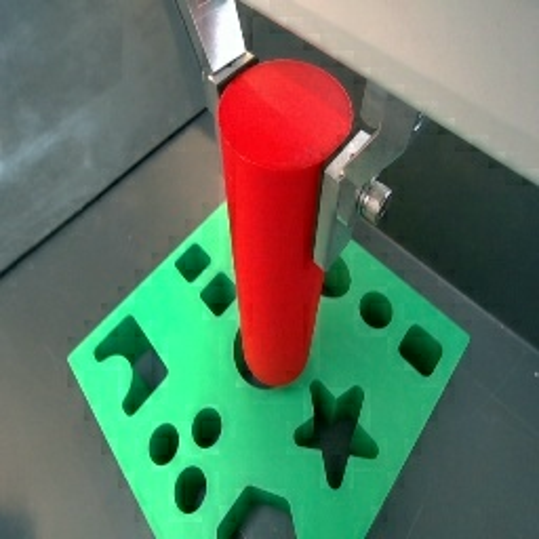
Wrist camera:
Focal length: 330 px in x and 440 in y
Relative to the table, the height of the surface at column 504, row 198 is 8.5 cm.
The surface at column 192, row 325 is 4.9 cm above the table.
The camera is 28.7 cm above the table.
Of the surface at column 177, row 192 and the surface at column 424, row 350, the surface at column 424, row 350 is higher.
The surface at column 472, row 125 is 24.1 cm above the table.
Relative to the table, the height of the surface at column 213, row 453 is 5.0 cm.
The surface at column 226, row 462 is 4.9 cm above the table.
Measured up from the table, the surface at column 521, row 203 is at 8.8 cm.
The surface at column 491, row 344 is 0.0 cm above the table.
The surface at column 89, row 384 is 5.0 cm above the table.
